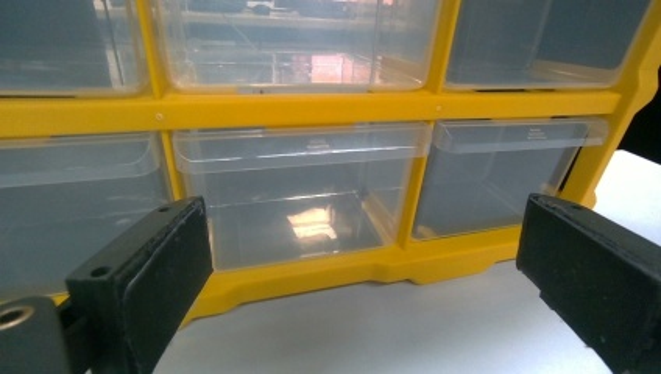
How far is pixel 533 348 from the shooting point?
0.18 meters

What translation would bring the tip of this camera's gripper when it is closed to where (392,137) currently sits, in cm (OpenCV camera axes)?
(2.0, -3.1, 4.8)

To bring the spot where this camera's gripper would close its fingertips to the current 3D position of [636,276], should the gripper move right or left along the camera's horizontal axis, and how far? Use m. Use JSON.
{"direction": "right", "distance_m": 0.039}

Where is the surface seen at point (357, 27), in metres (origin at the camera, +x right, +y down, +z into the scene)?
(0.012, -0.069, 0.145)

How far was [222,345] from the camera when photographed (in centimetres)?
16.9

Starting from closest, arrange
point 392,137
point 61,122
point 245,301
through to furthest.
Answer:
point 61,122
point 392,137
point 245,301

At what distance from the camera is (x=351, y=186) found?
181 millimetres

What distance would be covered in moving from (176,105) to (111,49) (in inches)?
1.13

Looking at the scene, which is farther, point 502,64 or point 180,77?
point 502,64

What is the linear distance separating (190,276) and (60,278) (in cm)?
12.6

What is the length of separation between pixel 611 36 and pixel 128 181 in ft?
0.83

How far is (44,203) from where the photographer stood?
0.467 ft

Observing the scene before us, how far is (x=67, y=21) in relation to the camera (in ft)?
0.38

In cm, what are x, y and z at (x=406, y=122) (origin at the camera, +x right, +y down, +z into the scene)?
(3.7, -3.1, 16.4)

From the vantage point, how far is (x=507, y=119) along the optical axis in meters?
0.18

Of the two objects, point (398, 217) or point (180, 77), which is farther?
point (398, 217)

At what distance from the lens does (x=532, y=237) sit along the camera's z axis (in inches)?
3.00

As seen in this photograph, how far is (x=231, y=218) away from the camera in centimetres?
16.9

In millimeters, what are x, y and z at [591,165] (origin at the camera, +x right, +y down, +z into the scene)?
(164, -13, 211)

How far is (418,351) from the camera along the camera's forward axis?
174mm

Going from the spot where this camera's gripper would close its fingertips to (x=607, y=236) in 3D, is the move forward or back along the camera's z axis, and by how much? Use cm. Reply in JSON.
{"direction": "back", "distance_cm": 5.3}

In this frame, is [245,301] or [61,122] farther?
[245,301]

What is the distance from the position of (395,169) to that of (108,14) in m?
0.14

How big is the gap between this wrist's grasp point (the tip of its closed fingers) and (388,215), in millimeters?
88

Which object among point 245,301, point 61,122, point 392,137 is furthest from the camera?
point 245,301

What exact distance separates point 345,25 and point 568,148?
0.542 feet

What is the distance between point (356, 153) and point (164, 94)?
8.3 centimetres
